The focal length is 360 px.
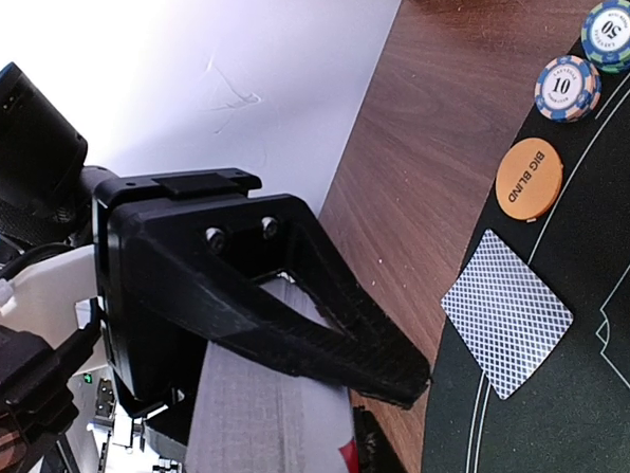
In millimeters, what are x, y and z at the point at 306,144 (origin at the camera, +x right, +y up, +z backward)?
(-13, 135, -516)

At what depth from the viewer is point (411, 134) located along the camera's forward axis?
32.0 centimetres

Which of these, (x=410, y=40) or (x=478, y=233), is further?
(x=410, y=40)

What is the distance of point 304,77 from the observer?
465 mm

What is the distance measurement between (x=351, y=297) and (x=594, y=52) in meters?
0.178

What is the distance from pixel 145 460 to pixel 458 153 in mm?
3570

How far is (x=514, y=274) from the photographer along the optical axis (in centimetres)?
17.9

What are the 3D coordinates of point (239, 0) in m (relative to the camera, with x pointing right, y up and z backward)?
(-0.100, 0.312, -0.397)

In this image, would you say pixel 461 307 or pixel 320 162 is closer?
pixel 461 307

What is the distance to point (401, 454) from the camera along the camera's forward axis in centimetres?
23.5

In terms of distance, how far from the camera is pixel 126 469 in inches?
97.65

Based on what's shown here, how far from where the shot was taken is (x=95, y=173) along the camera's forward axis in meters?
0.168

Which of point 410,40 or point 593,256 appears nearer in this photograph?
point 593,256

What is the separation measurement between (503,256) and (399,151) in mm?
178

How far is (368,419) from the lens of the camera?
0.271 ft

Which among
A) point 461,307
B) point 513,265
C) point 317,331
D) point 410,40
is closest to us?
point 317,331

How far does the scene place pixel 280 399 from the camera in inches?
2.83

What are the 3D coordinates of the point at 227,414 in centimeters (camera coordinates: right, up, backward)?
(-1.8, -3.7, -6.7)

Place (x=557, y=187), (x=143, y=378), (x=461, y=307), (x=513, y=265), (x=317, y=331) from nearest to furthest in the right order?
(x=317, y=331), (x=143, y=378), (x=557, y=187), (x=513, y=265), (x=461, y=307)

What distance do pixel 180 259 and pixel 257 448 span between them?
45 millimetres

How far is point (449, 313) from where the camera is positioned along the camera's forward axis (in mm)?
221

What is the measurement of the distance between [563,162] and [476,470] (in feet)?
0.593

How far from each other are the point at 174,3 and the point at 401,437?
54.5 cm
